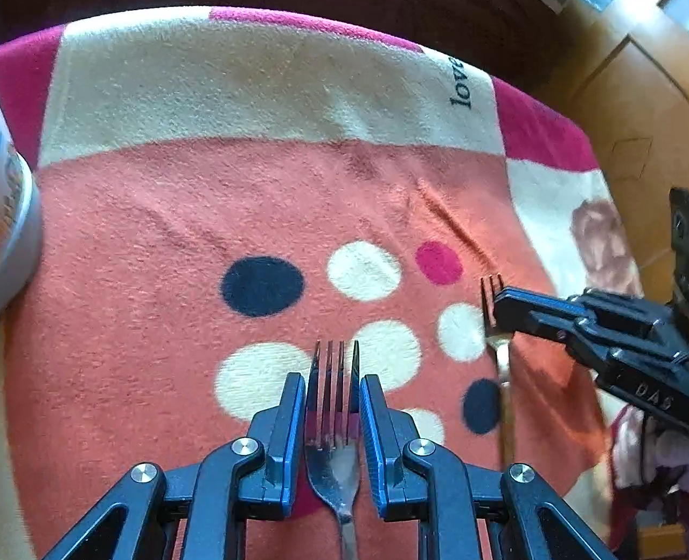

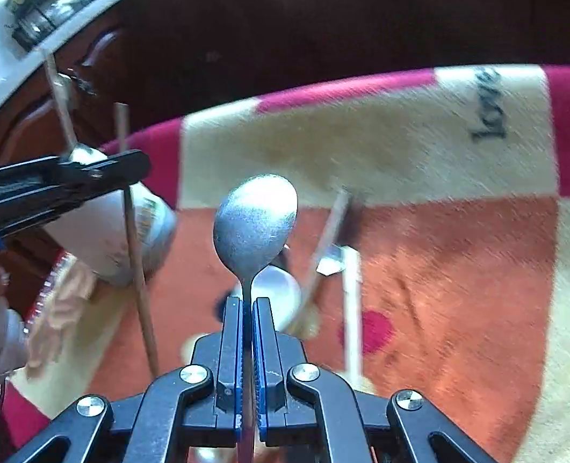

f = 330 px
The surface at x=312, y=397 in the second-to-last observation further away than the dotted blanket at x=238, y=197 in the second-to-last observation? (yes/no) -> no
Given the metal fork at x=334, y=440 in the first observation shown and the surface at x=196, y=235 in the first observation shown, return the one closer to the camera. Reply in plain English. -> In the depth comparison of the metal fork at x=334, y=440 in the first observation shown and the surface at x=196, y=235 in the first observation shown, the closer one is the metal fork at x=334, y=440 in the first observation shown.
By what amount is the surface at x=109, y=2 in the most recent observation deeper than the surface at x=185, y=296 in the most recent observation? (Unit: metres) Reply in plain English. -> The camera's distance to the surface at x=109, y=2 in the most recent observation is greater than its distance to the surface at x=185, y=296 in the most recent observation by 0.491 m.
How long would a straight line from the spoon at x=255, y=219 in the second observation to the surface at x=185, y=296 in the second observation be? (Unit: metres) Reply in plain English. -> A string stretched from the spoon at x=255, y=219 in the second observation to the surface at x=185, y=296 in the second observation would measure 0.163 m.
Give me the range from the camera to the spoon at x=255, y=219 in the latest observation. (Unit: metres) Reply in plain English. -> From where the picture was taken, the spoon at x=255, y=219 in the latest observation is about 0.137 m away.
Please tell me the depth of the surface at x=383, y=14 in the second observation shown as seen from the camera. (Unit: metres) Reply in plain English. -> Along the camera's viewing axis, the surface at x=383, y=14 in the second observation shown is 0.716 m out.
